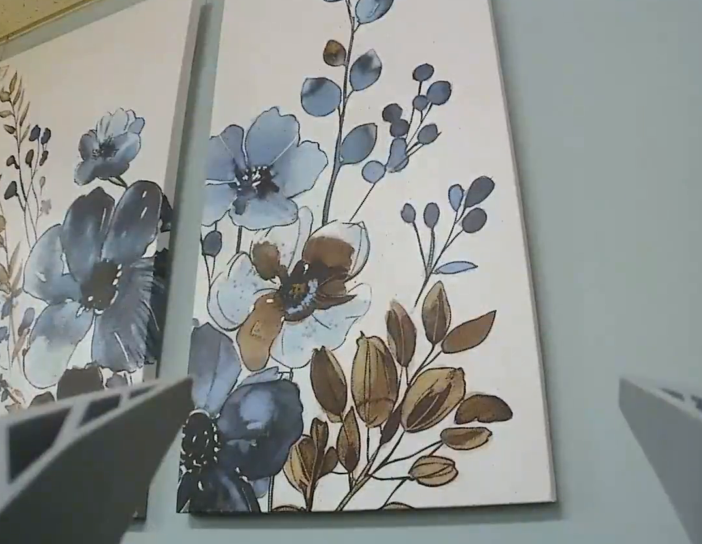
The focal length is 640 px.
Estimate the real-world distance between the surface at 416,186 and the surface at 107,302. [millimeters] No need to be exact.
roughly 666 millimetres
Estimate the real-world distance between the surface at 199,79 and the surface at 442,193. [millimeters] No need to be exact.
roughly 721 millimetres
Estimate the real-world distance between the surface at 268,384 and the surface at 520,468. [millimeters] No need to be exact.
roughly 429 millimetres
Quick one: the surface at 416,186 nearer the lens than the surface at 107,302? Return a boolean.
true
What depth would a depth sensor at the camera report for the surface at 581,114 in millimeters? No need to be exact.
roughly 1017 millimetres
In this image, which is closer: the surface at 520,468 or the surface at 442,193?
the surface at 520,468
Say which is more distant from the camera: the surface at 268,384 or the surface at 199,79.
the surface at 199,79
